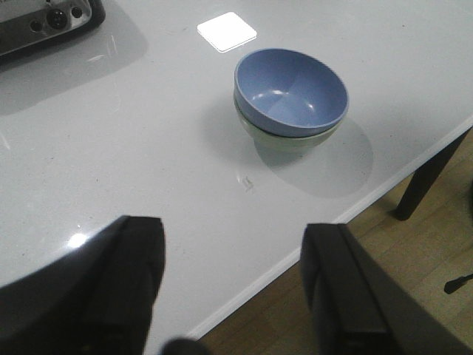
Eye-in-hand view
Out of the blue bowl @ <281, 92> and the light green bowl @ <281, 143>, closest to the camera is the light green bowl.
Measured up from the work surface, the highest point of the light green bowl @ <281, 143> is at 5.6 cm.
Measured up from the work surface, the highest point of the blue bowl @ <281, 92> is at 8.5 cm.
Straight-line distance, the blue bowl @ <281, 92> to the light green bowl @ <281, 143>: 11.0 cm.
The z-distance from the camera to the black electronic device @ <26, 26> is 52.2 cm.
